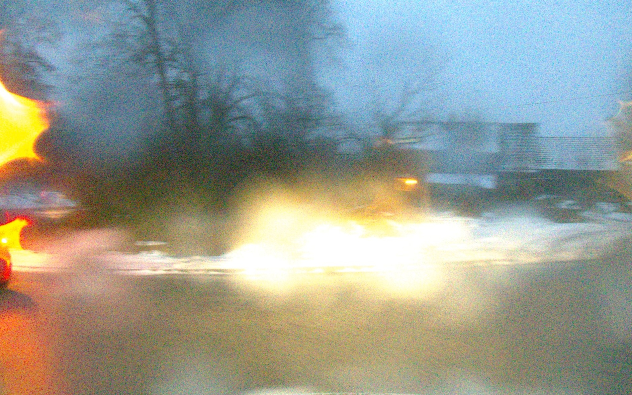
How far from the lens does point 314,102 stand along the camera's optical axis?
29319 mm

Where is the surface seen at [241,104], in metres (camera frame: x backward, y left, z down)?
(-27.86, 3.86, -4.56)

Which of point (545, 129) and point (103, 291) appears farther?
point (545, 129)

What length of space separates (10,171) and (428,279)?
25.6m

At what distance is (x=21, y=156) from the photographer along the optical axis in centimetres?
3063

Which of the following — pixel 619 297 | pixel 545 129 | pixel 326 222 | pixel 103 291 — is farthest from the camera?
pixel 545 129

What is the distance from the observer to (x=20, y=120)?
26.7 meters

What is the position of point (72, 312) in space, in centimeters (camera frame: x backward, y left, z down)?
(-805, 359, 161)

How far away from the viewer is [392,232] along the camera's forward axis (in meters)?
16.2

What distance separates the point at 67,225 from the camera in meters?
18.7

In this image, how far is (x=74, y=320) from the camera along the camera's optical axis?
755cm

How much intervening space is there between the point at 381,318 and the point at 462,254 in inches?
217

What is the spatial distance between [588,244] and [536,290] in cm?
600

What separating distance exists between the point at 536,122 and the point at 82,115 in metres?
47.5

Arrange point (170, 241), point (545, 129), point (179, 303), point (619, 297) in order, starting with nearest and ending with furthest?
point (619, 297) → point (179, 303) → point (170, 241) → point (545, 129)

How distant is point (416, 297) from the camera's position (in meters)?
8.24

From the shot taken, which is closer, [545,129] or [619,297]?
[619,297]

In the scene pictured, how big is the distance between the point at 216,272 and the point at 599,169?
200 ft

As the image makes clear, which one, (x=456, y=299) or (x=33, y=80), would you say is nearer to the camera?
(x=456, y=299)

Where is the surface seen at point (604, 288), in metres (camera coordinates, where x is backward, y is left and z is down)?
(-8.24, -4.42, 1.32)

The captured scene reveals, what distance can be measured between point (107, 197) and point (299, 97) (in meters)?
15.5

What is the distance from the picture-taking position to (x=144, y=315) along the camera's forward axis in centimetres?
779

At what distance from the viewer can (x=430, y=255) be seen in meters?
12.1
